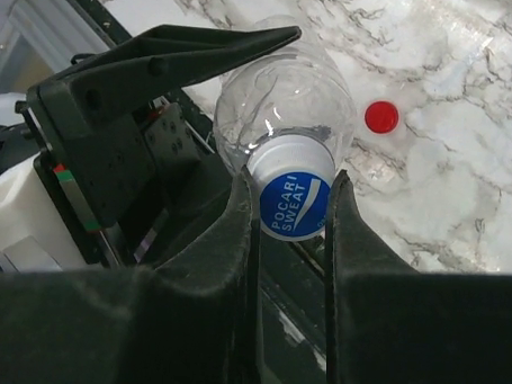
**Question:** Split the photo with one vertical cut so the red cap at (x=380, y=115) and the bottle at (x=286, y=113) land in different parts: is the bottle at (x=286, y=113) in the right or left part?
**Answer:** Left.

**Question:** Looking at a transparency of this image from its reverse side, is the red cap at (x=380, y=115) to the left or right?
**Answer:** Left.

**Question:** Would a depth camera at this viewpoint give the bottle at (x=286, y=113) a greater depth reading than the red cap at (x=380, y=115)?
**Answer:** No.

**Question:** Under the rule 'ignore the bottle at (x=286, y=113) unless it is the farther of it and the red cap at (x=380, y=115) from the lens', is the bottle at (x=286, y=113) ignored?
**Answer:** Yes.

